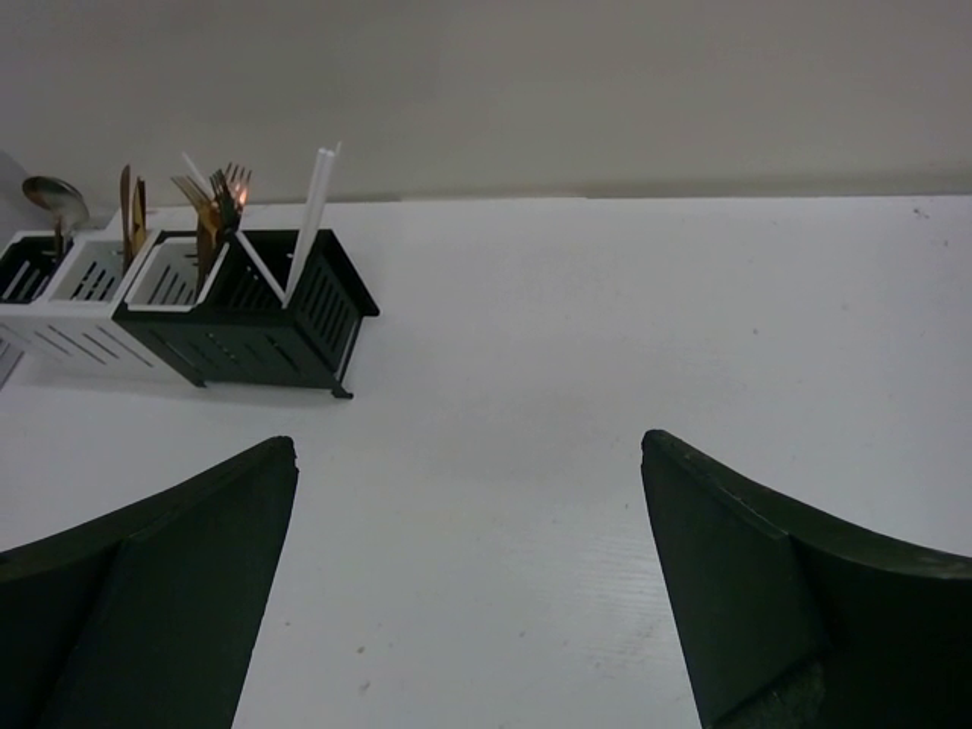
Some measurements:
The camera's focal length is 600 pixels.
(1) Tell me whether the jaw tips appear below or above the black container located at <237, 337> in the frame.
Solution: In the frame, the jaw tips are below the black container located at <237, 337>.
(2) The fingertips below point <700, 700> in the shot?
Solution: No.
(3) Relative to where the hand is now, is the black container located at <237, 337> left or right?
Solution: Left.
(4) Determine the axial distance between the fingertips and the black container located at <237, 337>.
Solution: Roughly 0.276 metres ahead of the tips.
